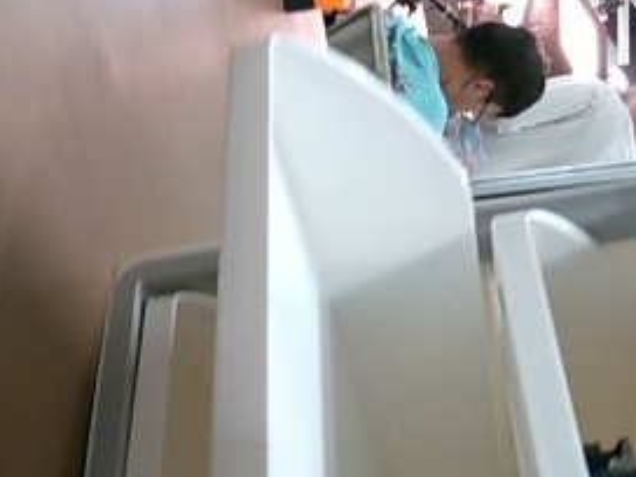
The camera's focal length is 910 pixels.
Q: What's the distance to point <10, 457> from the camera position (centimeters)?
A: 25.9 cm
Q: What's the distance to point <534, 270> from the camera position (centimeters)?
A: 30.4 cm
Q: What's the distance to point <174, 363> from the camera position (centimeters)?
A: 33.8 cm
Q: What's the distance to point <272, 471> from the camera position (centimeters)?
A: 17.8 cm
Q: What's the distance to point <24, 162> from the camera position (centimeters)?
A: 28.7 cm
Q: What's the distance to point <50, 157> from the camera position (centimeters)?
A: 30.9 cm
